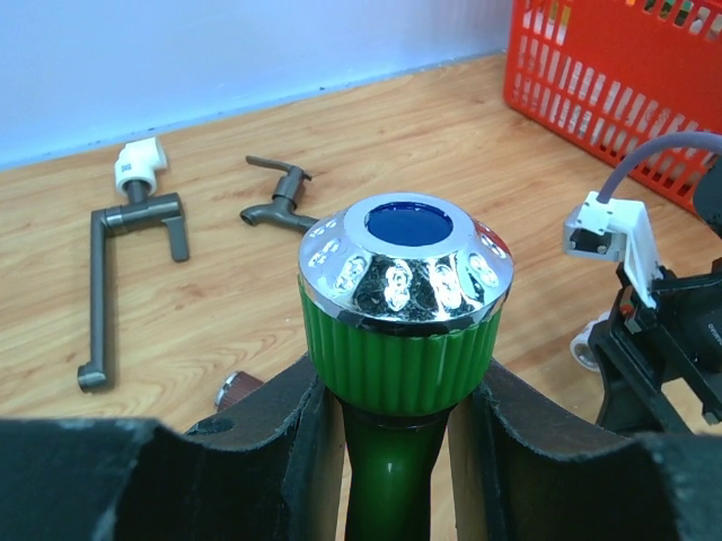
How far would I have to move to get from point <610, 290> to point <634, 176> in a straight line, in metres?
0.174 metres
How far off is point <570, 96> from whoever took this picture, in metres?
0.555 metres
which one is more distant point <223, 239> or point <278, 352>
point <223, 239>
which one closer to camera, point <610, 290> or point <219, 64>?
point <610, 290>
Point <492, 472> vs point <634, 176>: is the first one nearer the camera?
yep
